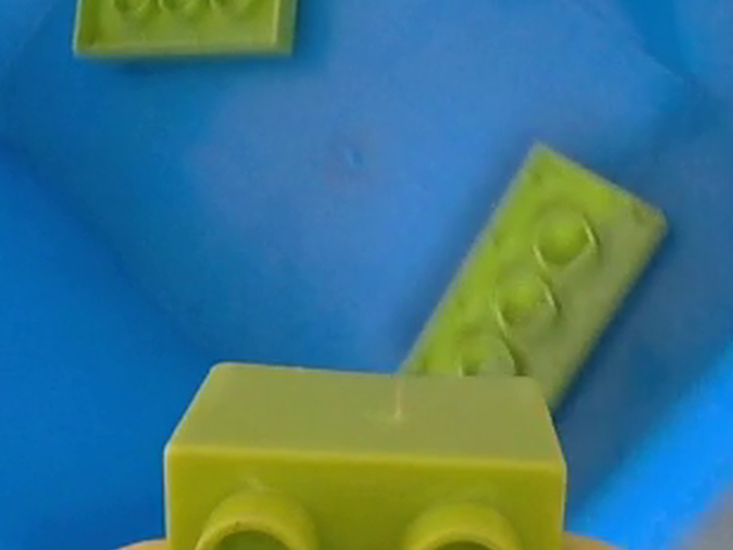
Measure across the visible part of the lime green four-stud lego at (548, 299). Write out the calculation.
Real span ≈ 3.2 cm
Endpoints: (472, 253), (600, 331)
Apparent span = √((600 - 472)² + (331 - 253)²) = 150 px
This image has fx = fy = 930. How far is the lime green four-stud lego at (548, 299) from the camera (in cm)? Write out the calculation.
Depth = focal length · real span / apparent span = 930 · 3.2 / 150 = 19.8 cm
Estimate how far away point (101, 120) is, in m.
0.267
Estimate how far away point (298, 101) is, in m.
0.242
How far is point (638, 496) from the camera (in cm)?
15.0
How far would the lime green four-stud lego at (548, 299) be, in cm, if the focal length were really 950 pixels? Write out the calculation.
Depth = focal length · real span / apparent span = 950 · 3.2 / 150 = 20.3 cm
